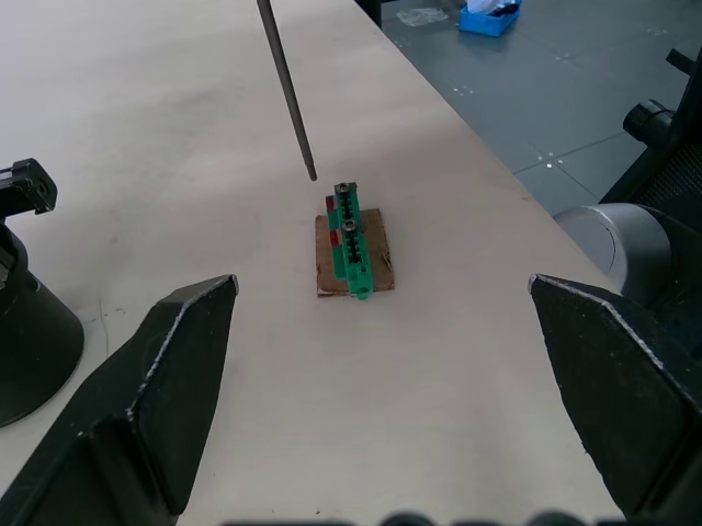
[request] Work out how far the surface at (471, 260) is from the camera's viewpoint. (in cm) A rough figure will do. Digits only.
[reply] 16
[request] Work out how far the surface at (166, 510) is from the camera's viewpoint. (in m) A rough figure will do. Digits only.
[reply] 0.07
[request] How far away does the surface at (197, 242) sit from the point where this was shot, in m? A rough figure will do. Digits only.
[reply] 0.18
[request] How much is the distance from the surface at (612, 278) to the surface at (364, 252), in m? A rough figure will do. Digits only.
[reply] 0.21
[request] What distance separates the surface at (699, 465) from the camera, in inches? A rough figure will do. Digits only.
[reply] 2
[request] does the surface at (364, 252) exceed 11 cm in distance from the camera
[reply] Yes
